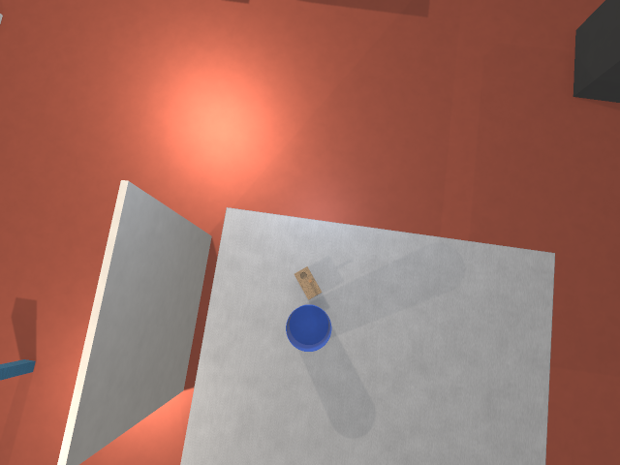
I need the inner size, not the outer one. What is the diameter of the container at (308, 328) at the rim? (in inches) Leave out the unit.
4.3

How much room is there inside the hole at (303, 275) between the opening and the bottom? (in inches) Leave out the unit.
0.3

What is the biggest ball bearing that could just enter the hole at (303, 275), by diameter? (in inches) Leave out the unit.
0.8

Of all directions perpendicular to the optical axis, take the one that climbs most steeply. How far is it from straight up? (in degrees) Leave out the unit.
81

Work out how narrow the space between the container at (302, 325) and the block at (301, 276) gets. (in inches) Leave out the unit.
0.5

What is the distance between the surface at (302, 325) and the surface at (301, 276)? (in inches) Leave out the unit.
5.3

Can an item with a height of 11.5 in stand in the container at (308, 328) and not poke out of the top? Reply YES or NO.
NO

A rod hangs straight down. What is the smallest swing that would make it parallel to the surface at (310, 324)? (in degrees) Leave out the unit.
90

